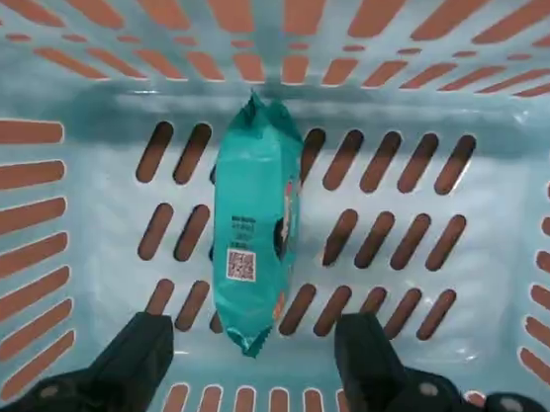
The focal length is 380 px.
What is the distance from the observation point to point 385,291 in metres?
0.234

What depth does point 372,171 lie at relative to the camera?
221 mm

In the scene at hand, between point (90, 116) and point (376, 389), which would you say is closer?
point (376, 389)

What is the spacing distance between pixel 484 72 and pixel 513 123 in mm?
78

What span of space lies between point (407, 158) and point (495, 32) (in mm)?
115

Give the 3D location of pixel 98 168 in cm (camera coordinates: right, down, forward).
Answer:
(-10.2, -2.2, 22.1)

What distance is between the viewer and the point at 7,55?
0.460 ft

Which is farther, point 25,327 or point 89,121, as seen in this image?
point 89,121

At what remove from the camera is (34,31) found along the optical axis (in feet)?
0.403

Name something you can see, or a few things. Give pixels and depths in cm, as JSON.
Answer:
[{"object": "light blue basket", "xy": [516, 217], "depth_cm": 22.0}, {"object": "potato chips", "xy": [253, 227], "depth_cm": 18.0}]

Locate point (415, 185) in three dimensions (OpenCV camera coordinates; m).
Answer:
(0.082, -0.012, 0.221)

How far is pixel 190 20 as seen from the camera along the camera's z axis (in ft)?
0.359

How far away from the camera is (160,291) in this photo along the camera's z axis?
237 millimetres

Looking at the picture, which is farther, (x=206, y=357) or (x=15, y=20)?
(x=206, y=357)

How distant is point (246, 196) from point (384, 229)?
0.308 feet

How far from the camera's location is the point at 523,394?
20.9cm

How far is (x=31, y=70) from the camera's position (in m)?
0.158

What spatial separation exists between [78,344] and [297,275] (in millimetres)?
134
